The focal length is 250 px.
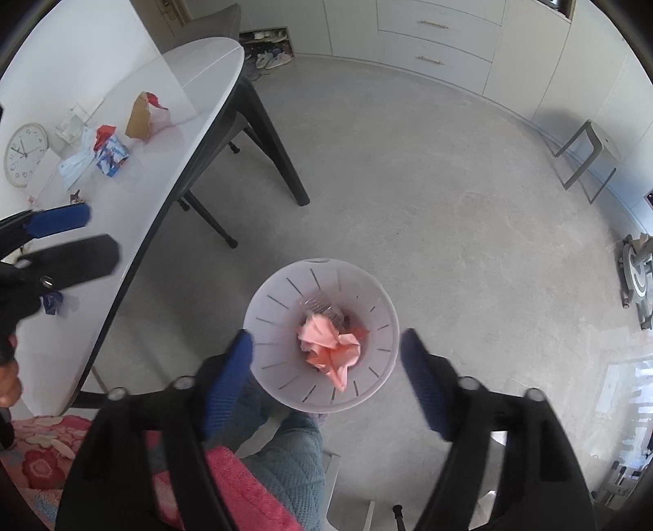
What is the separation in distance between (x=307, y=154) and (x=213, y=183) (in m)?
0.517

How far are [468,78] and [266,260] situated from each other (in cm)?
173.6

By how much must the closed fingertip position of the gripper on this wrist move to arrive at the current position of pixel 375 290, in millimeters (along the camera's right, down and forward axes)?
(79, -3, 268)

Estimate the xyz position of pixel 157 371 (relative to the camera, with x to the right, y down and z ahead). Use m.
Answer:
(-0.777, 0.476, 0.906)

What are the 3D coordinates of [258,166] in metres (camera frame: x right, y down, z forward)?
(-0.345, -0.524, 1.185)

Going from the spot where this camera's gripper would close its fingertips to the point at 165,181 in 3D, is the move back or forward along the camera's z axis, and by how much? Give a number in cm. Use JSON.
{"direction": "forward", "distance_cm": 11.0}

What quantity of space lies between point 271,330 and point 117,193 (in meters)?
0.368

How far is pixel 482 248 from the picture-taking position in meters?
0.908

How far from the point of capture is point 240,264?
1.015m

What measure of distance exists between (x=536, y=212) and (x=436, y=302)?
2.557 feet

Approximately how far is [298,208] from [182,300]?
0.666 m

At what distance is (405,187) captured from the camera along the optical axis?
1046 mm

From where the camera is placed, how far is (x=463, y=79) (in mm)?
1147

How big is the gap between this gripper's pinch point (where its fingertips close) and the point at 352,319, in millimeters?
462

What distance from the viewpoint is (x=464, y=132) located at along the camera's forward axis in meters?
1.125

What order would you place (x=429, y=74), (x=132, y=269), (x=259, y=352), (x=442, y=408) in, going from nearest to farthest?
(x=442, y=408) < (x=132, y=269) < (x=259, y=352) < (x=429, y=74)

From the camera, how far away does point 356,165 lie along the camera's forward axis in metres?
1.113

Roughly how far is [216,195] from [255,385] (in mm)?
914

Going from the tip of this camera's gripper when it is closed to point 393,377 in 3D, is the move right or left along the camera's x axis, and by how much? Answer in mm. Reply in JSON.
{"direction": "right", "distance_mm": 238}

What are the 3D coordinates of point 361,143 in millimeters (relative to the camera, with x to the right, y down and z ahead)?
(184, -635, 1158)

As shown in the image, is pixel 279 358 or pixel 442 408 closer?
pixel 442 408

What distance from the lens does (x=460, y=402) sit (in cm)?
6.6

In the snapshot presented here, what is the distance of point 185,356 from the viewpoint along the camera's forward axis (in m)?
0.917

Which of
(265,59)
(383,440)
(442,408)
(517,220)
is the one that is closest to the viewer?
(442,408)

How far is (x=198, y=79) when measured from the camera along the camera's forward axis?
0.333 m

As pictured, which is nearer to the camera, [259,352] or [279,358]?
[259,352]

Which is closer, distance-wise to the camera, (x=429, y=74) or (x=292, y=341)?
(x=292, y=341)
